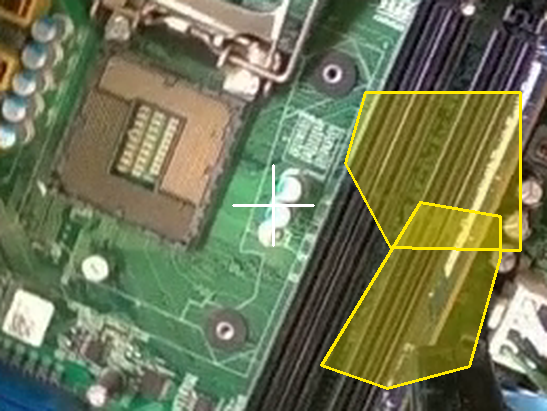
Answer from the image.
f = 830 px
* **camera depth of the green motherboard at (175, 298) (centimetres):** 23.4
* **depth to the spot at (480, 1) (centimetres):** 19.1
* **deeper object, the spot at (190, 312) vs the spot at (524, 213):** spot at (190, 312)
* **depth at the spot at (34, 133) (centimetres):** 23.1
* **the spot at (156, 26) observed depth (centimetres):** 21.7
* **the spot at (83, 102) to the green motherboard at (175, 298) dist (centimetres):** 5.8
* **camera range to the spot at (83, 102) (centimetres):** 22.4
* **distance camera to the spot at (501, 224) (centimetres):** 20.2
